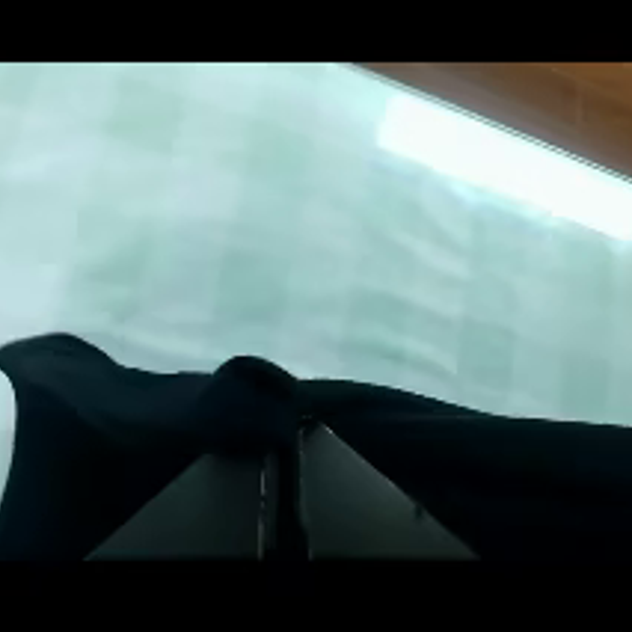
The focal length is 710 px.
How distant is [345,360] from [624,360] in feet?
0.65

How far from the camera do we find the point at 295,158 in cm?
40.4

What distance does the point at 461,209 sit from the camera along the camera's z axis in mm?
442

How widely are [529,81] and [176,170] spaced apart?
0.834ft

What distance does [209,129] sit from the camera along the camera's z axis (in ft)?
1.27

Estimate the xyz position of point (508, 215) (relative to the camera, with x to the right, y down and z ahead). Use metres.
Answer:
(0.122, -0.064, 0.455)

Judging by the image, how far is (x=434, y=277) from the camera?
16.71 inches

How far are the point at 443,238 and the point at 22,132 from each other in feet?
0.79

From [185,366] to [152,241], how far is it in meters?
0.07

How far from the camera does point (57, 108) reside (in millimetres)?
357

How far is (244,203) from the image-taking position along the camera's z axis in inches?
15.21

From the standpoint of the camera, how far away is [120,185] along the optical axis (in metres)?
0.36

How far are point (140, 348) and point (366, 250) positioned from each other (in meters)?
0.14

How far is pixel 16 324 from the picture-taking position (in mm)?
330

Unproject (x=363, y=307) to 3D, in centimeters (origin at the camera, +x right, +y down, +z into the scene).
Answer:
(2.7, -0.5, 40.2)

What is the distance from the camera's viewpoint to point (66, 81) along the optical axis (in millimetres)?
361

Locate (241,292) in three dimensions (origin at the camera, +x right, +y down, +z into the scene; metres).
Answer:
(-0.039, -0.013, 0.376)

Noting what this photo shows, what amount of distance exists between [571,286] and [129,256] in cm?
27.9
